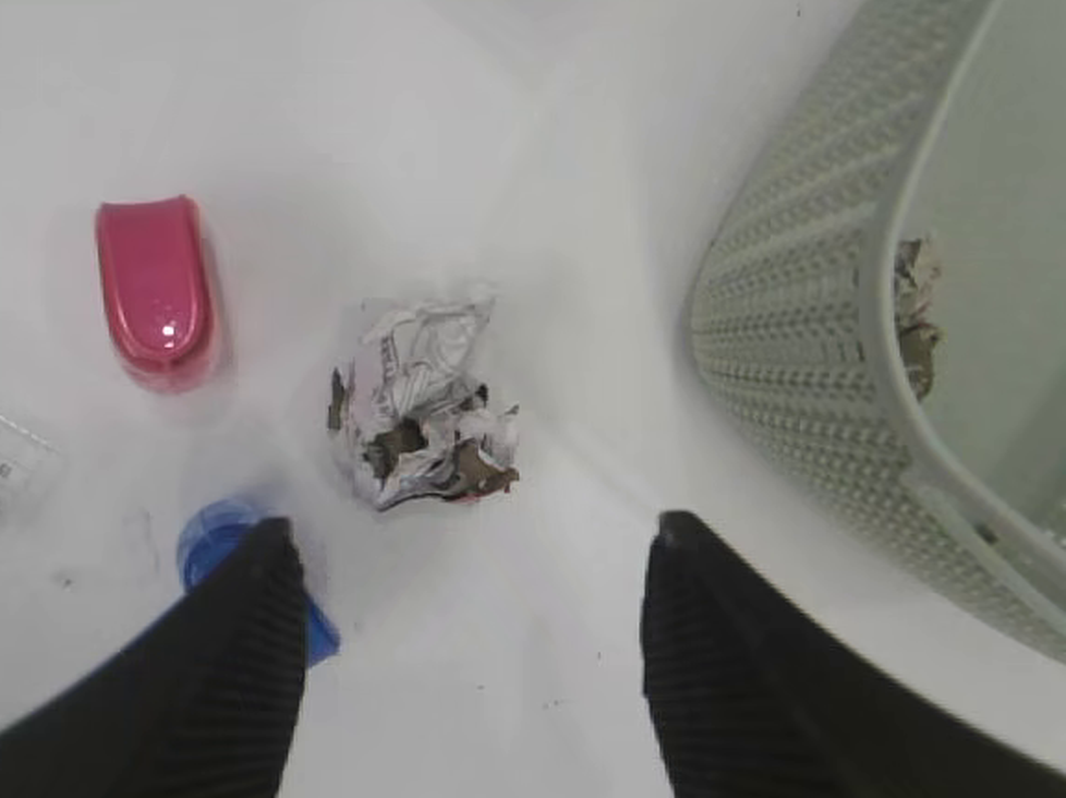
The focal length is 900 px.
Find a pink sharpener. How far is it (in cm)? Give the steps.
Location: (157, 289)
Edges: (147, 203), (175, 393)
Apparent size = √((175 - 147)² + (393 - 203)²) = 192 px
True size ≈ 3.7 cm
Distance = focal length × true size / apparent size = 900 × 3.7 / 192 = 17.3 cm
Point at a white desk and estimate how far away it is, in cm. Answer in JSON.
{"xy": [106, 71], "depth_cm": 20.3}
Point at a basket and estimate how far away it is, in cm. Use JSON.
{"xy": [806, 278], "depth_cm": 16.3}
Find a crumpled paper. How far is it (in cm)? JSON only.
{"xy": [423, 403], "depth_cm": 18.9}
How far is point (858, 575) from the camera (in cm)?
24.6
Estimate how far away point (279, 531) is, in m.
0.112
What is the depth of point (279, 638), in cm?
10.5
